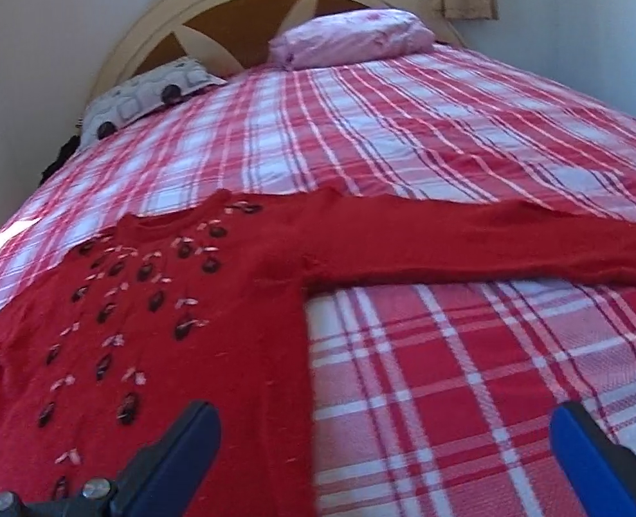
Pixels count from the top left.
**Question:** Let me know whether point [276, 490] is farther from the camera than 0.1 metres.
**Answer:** yes

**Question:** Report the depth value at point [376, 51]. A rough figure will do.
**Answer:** 1.25 metres

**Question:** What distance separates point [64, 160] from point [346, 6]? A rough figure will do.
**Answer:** 1.49 metres

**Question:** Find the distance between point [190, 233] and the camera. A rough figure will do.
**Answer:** 0.44 metres

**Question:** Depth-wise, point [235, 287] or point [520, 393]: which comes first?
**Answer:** point [520, 393]

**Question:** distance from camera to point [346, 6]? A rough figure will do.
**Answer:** 1.53 metres

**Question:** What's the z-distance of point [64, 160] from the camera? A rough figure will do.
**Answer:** 1.59 metres

